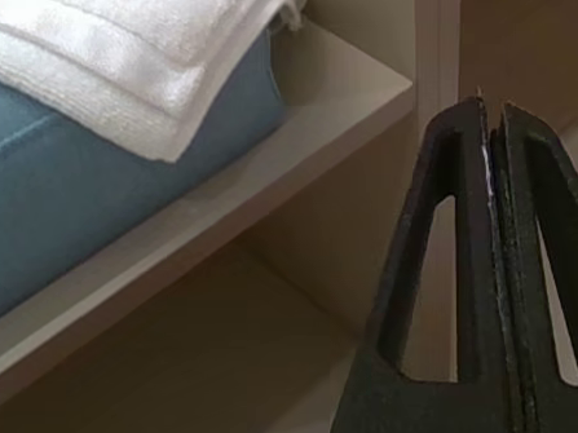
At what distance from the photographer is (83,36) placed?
36.9 cm

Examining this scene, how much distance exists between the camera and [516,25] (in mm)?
1168

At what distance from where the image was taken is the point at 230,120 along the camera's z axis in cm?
43.1

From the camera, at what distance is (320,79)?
493 mm

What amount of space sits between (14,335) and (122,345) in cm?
41.0

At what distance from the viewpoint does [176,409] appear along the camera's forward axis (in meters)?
0.761

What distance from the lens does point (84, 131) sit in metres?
0.381

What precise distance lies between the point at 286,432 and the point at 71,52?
454mm

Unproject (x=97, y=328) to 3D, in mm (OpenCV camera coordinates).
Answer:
(-87, 52, 414)

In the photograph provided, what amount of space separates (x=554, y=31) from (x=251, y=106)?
84.4 centimetres

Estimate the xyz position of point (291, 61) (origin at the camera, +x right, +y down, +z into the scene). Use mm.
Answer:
(3, -94, 505)

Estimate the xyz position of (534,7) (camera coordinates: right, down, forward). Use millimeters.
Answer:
(364, -311, 1189)

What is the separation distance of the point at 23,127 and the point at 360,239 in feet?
1.121

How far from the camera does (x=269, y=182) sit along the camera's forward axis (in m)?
0.443

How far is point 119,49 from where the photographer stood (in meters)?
0.370

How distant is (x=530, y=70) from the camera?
110.6 centimetres
